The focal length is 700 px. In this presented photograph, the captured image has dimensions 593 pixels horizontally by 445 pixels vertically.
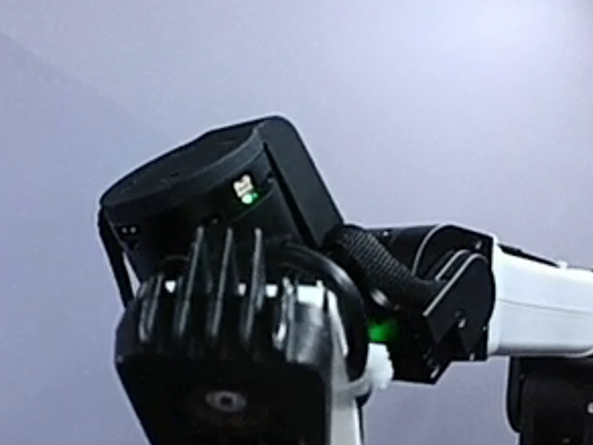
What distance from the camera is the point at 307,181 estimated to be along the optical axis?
242 millimetres

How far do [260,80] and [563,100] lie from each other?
0.310 meters

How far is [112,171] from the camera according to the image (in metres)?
0.747

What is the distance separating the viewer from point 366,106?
2.283 ft

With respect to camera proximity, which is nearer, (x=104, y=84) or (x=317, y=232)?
(x=317, y=232)

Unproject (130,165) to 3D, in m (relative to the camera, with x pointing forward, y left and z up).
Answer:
(0.742, 0.179, 0.063)

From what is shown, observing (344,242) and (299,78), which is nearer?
(344,242)

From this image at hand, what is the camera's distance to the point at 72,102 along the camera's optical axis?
2.468 ft

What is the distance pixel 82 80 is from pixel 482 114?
43.4 centimetres

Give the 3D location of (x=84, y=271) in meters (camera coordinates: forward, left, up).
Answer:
(0.758, 0.239, -0.054)

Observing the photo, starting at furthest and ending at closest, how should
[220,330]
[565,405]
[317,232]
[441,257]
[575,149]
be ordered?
[575,149]
[565,405]
[441,257]
[317,232]
[220,330]

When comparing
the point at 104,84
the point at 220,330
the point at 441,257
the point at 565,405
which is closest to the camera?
the point at 220,330

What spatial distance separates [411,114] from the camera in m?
0.689

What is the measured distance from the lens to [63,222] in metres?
0.760

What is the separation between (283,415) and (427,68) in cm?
59.6

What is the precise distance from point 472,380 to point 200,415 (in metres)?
0.601

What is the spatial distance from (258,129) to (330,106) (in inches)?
19.17

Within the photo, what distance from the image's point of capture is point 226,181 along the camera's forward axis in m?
0.203

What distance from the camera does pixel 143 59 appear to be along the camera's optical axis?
2.410 feet

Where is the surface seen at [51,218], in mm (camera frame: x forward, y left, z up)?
(763, 279, 6)

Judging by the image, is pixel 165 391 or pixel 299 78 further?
pixel 299 78

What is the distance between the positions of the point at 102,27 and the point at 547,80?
48.0cm

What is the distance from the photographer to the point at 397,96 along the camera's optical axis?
27.18 inches
